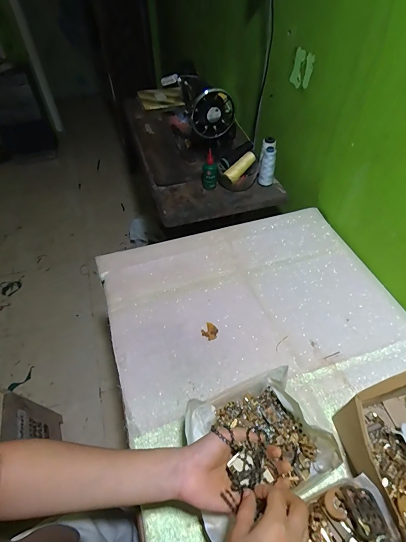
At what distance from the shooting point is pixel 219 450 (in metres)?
0.367

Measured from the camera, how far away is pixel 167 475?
0.344 metres

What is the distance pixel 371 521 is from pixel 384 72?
2.282ft

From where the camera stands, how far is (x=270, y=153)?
2.864ft

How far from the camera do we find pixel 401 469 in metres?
0.455

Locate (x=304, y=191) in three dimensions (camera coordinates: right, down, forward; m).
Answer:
(0.282, -0.220, 0.871)

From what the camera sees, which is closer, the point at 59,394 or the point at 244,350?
the point at 244,350

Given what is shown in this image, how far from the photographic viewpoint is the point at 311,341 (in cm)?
61.6

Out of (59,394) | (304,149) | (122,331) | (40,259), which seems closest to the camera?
(122,331)

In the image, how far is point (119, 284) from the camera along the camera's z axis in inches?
28.18

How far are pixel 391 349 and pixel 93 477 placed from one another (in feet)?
1.816

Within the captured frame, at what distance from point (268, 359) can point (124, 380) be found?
273mm

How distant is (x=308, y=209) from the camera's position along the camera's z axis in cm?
85.7

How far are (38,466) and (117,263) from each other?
0.485m

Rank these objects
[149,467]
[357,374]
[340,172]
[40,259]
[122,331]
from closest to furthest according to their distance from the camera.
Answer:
1. [149,467]
2. [357,374]
3. [122,331]
4. [340,172]
5. [40,259]

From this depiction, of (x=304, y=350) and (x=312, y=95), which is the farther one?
(x=312, y=95)

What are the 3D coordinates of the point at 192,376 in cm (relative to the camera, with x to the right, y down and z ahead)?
(-1.9, 19.9, 58.2)

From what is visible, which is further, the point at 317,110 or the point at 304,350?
the point at 317,110

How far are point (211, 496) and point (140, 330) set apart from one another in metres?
0.357

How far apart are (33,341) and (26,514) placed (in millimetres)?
1237

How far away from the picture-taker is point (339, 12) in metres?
0.647

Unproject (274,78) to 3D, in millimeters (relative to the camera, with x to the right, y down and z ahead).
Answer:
(204, -550, 902)

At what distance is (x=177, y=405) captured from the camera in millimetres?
546
